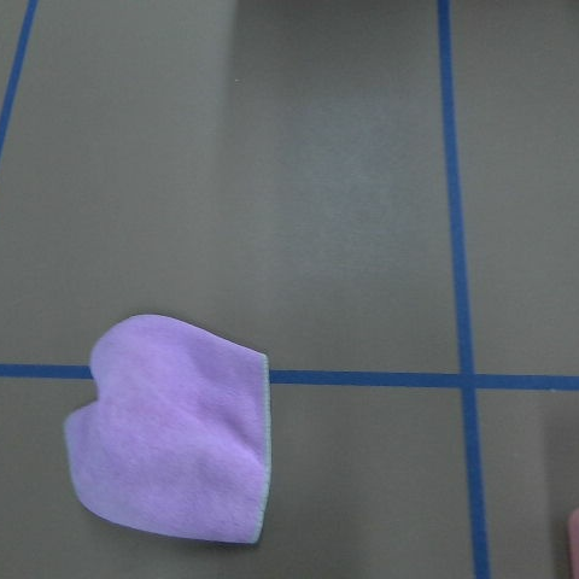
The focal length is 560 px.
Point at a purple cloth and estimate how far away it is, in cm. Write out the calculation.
Pixel: (170, 449)
Endpoints: (152, 531), (193, 327)
Size in the image = sqrt((193 - 152)^2 + (531 - 327)^2) = 208 px
True size: about 14.0 cm
Depth = focal length * true size / size in the image = 560 * 14.0 / 208 = 37.7 cm
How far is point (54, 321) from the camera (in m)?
0.446
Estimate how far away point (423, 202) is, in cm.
44.3
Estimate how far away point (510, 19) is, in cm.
48.8
